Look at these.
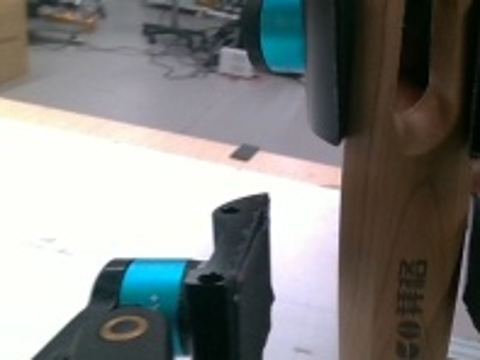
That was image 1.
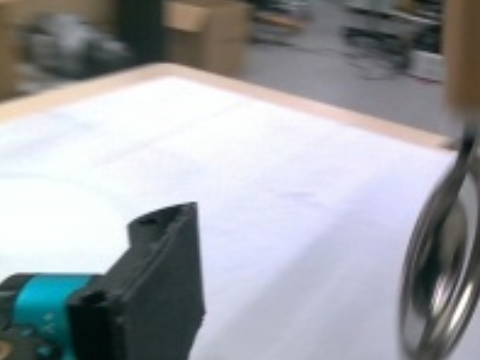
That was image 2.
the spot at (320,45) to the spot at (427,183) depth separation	324 centimeters
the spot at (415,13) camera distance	382 centimeters
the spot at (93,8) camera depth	299 centimeters
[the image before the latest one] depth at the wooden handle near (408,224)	9 centimeters
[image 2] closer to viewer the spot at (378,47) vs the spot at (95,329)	the spot at (95,329)
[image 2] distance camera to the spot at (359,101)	269 centimeters
